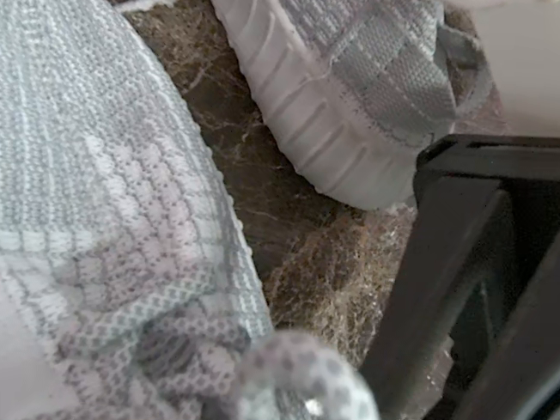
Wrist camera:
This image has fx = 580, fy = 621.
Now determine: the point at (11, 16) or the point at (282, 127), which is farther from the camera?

point at (282, 127)

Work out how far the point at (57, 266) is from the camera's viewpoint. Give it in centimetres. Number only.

14.0

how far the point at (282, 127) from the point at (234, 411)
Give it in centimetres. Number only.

14.7

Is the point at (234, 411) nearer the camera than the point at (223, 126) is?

yes

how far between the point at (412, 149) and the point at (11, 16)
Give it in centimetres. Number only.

12.7

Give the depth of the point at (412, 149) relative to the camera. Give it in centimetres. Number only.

20.2

